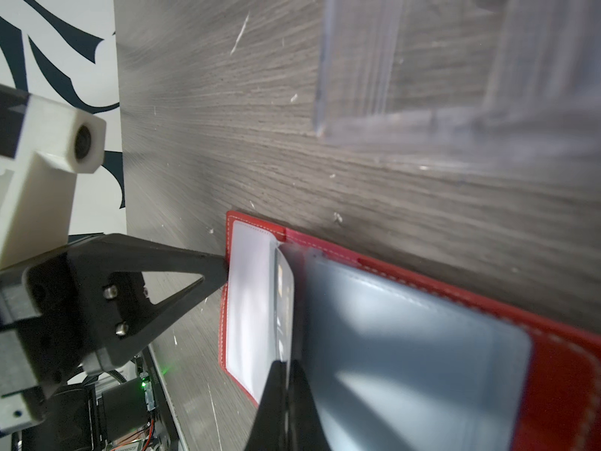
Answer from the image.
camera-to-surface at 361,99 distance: 84 mm
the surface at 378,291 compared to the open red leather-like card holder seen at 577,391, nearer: the open red leather-like card holder seen at 577,391
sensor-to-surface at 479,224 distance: 64 mm
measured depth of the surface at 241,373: 160 mm
